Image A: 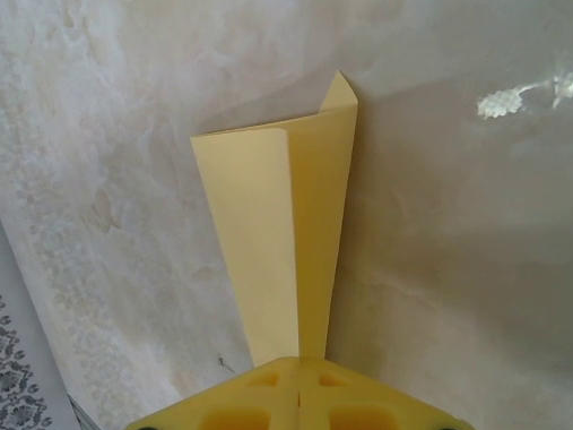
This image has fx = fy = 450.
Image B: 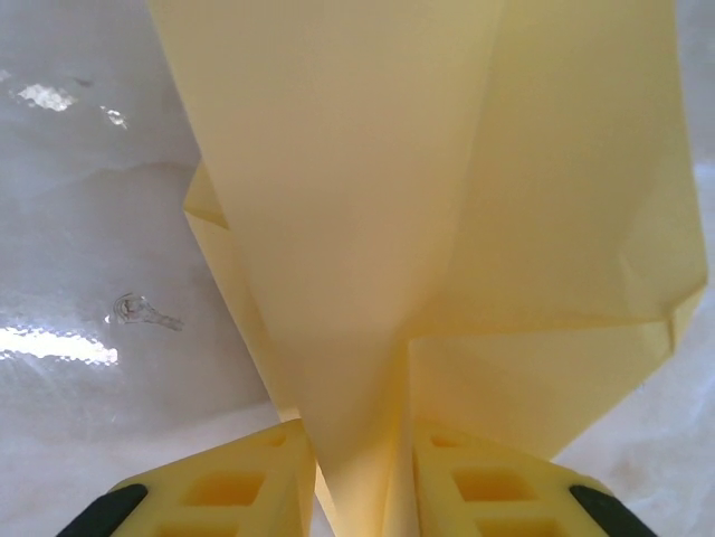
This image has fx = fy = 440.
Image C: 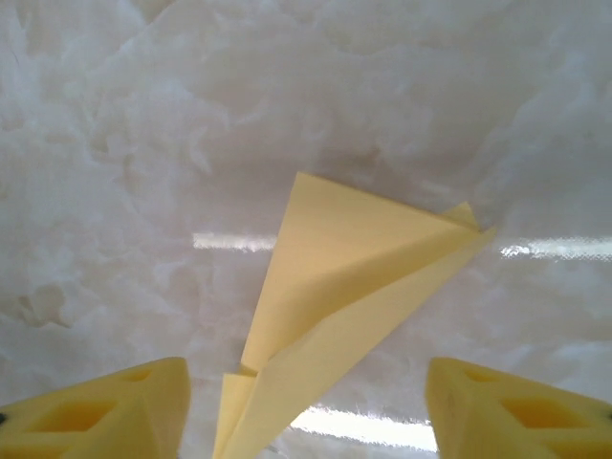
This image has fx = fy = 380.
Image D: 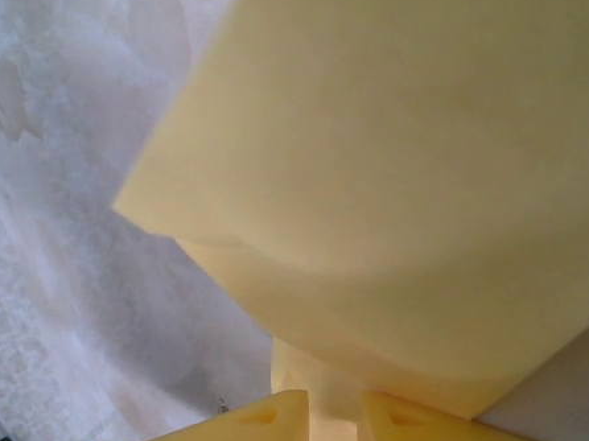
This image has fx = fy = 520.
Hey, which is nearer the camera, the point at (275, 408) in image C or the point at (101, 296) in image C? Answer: the point at (275, 408) in image C
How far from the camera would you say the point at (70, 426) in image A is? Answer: 71.5 centimetres
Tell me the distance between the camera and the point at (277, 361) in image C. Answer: 18.4 centimetres
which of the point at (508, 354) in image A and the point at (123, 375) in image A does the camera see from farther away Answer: the point at (123, 375) in image A
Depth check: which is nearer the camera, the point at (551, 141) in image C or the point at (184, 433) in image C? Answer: the point at (551, 141) in image C
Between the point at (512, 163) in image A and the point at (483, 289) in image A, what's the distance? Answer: 2.9 centimetres
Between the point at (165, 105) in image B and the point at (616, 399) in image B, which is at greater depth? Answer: the point at (616, 399) in image B
